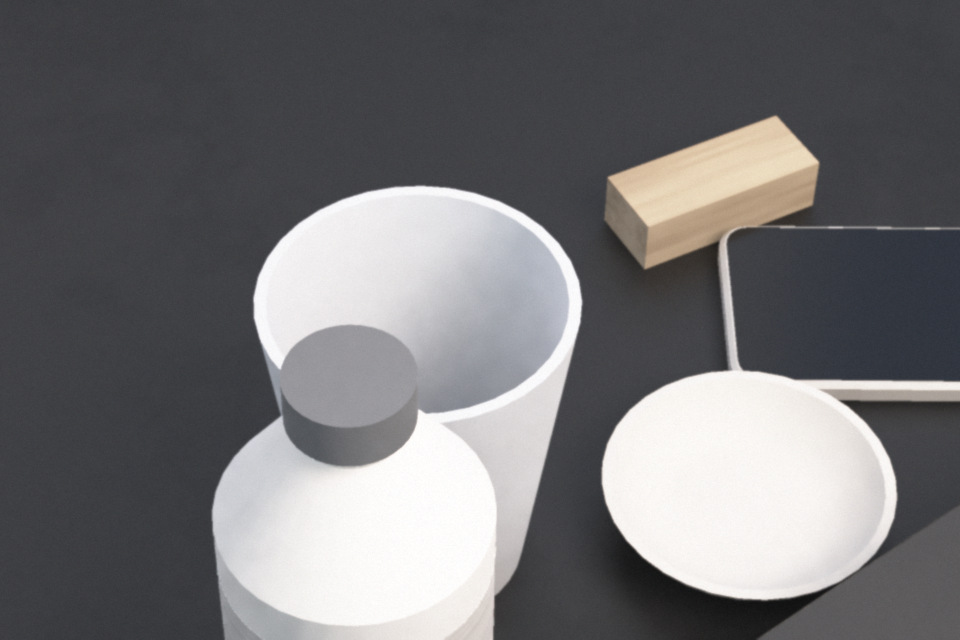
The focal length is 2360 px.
Okay, the bottle at 355,507 versus the surface at 207,498: which one's closer to the camera?
=> the bottle at 355,507
farther from camera: the surface at 767,620 or the surface at 372,546?
=> the surface at 767,620
Let me know the depth of the surface at 807,439.
=> 0.691 m
I want to know how far the bowl at 749,485 is from the camera.
=> 0.684 m
